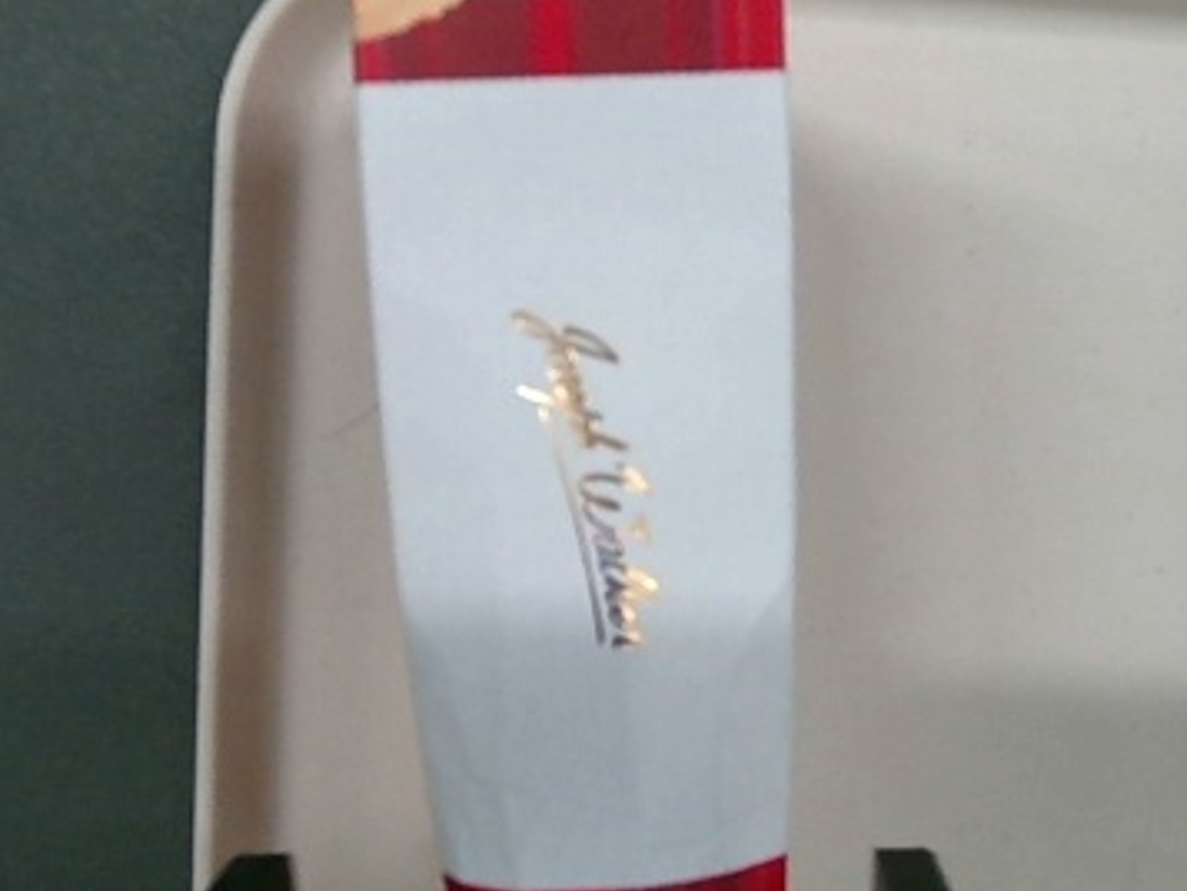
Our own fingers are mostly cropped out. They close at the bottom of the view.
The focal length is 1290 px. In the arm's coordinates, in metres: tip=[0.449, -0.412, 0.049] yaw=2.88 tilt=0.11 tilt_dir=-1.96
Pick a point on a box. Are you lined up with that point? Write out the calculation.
Box: at (580, 487)
Spot straight below the gripper: (572, 879)
Error right in the picture: about 0.004 m
Error up in the picture: about 0.053 m
Picture right, in the arm's axes = (cos(yaw), sin(yaw)) = (cos(2.88), sin(2.88)) = (-0.966, 0.259)
Picture up, in the arm's axes = (-sin(yaw), cos(yaw)) = (-0.259, -0.966)
Move = error right * picture right + error up * picture up = 0.004 * (-0.966, 0.259) + 0.053 * (-0.259, -0.966) = (-0.018, -0.050) m
New position = tip + move = (0.449, -0.412) + (-0.018, -0.050) = (0.431, -0.462) m
Length of the move = sqrt((-0.018)^2 + (-0.050)^2) = 0.053 m
Lined up (within 0.02 m)? 0.053 >= 0.02, so no
